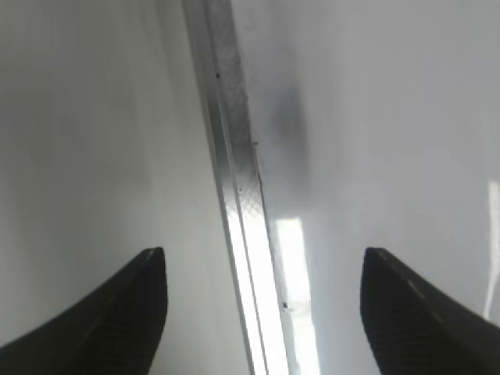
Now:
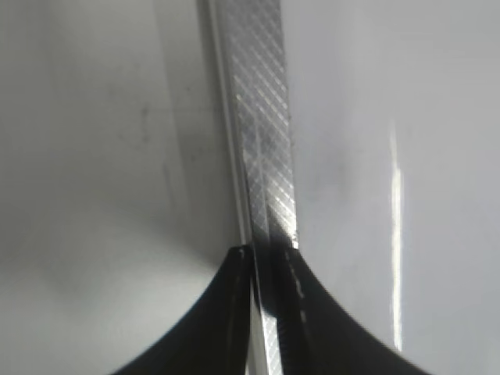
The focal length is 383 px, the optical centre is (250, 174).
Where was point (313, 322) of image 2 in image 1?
on the gripper
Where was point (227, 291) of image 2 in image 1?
on the gripper
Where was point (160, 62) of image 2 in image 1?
out of view
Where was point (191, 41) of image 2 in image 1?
out of view
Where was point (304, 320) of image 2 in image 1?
on the gripper
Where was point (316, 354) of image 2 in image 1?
on the gripper
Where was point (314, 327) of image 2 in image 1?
on the gripper
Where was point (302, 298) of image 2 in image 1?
on the gripper
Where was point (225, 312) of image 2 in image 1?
on the gripper
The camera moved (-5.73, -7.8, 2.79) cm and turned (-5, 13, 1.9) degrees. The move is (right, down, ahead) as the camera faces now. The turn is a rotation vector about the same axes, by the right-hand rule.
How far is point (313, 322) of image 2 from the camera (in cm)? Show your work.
Same point in image 1: it moves with the camera, so can't triangulate
Depth by eye ≈ 7.8 cm
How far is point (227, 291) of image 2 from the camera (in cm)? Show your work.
Same point in image 1: it moves with the camera, so can't triangulate
Depth by eye ≈ 9.0 cm
